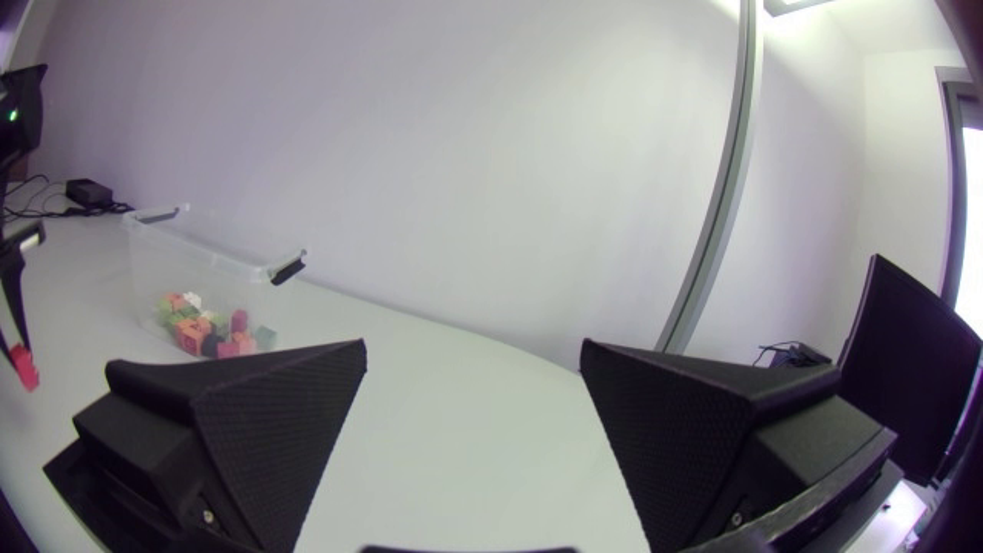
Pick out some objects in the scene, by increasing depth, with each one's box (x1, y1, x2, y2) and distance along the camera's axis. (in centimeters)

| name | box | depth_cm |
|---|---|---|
| clear plastic bin | [121, 204, 306, 358] | 33.9 |
| small colored block | [210, 315, 230, 338] | 35.9 |
| small colored block | [177, 327, 204, 356] | 36.4 |
| small colored block | [201, 333, 221, 358] | 36.6 |
| small colored block | [217, 343, 240, 359] | 37.1 |
| small colored block | [253, 326, 276, 352] | 45.9 |

